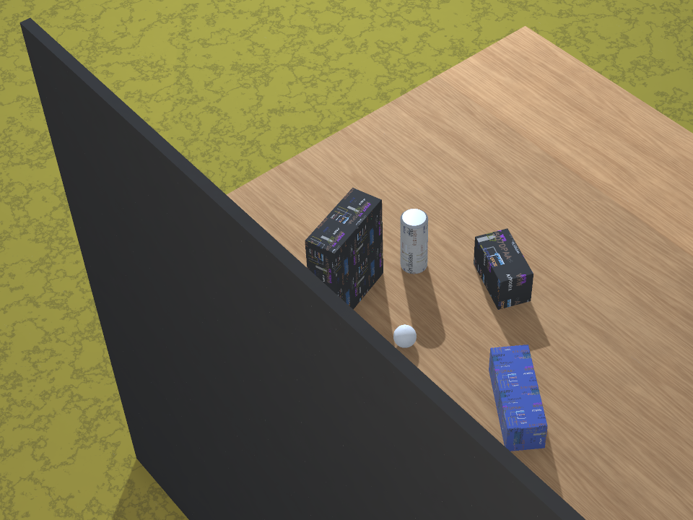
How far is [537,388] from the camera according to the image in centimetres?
224.3

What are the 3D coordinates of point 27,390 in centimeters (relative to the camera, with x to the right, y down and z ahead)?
(-78.8, 32.2, 319.4)

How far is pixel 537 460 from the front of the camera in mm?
2219

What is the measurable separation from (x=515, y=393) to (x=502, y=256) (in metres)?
0.31

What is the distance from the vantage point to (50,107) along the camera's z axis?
2.22m

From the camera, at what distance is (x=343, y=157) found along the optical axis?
276.1 centimetres

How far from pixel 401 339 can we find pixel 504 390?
23.0cm

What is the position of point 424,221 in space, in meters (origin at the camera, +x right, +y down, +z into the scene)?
(0.148, -0.073, 2.434)

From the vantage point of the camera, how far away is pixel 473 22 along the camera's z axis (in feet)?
13.62

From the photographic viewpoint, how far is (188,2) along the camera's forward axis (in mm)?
4278

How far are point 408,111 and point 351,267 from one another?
59.8 centimetres

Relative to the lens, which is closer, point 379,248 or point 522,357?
point 522,357

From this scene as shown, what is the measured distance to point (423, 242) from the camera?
2.46 metres

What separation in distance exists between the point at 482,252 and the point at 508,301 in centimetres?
10.5

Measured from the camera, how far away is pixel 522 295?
96.20 inches

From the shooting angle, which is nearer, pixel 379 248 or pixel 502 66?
pixel 379 248

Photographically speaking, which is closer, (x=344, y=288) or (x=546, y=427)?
(x=546, y=427)

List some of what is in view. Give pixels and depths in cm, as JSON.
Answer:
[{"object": "ball", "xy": [404, 336], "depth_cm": 236.8}]
